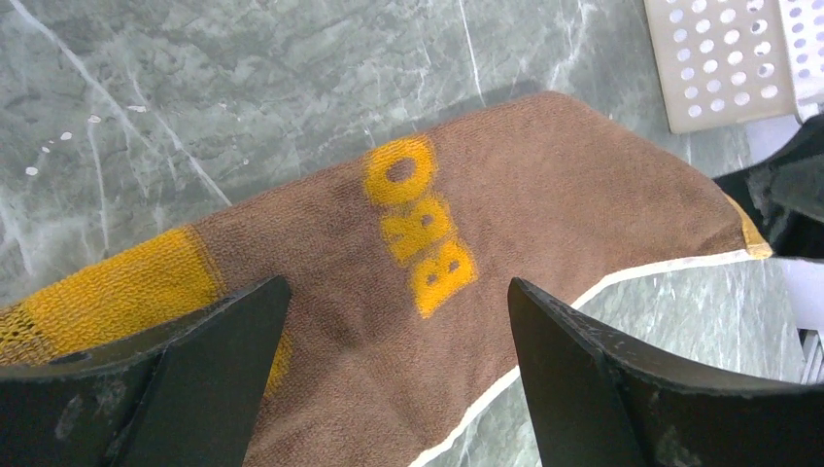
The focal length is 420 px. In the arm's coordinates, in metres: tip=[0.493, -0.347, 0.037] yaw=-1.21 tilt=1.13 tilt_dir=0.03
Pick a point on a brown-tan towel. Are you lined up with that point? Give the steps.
Brown-tan towel: at (528, 194)
Going straight down, the gripper lands at: (365, 286)
Error right in the image: about 0.097 m
Error up in the image: about 0.051 m
Image right, in the arm's axes = (cos(yaw), sin(yaw)) = (cos(-1.21), sin(-1.21)) = (0.353, -0.936)
Image up, in the arm's axes = (-sin(yaw), cos(yaw)) = (0.936, 0.353)
Move = error right * image right + error up * image up = 0.097 * (0.353, -0.936) + 0.051 * (0.936, 0.353) = (0.082, -0.073) m
Target = tip + move = (0.493, -0.347) + (0.082, -0.073) = (0.575, -0.420) m
Length of the move = sqrt(0.082^2 + (-0.073)^2) = 0.110 m
Lined up (within 0.02 m)? 0.110 >= 0.02, so no
